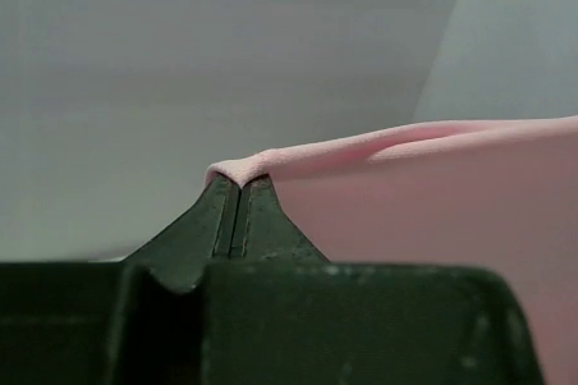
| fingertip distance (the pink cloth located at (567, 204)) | 16 cm |
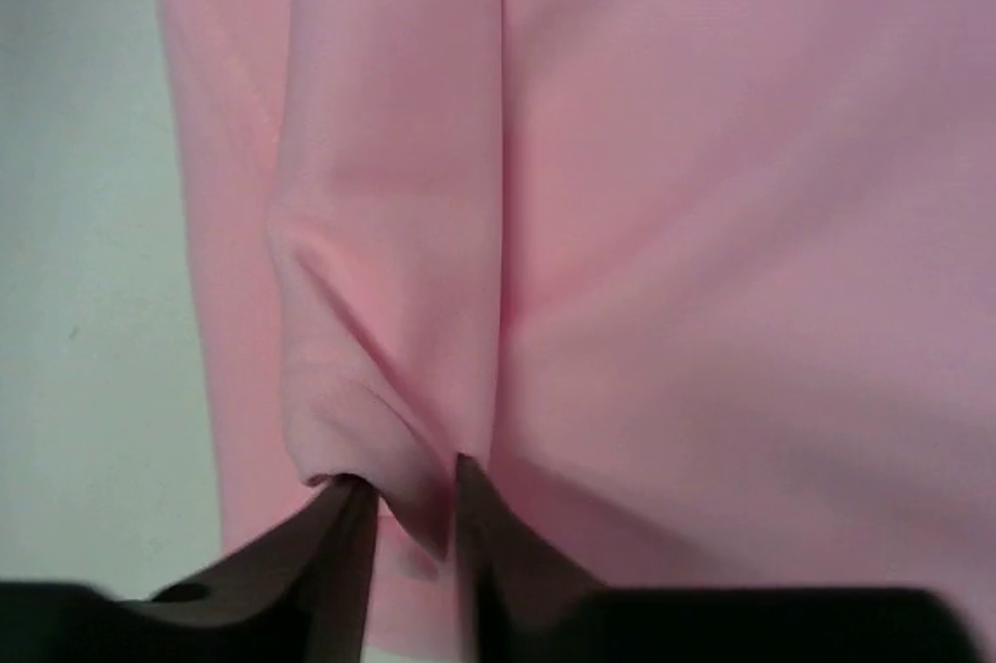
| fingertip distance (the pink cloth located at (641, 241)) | 8 cm |
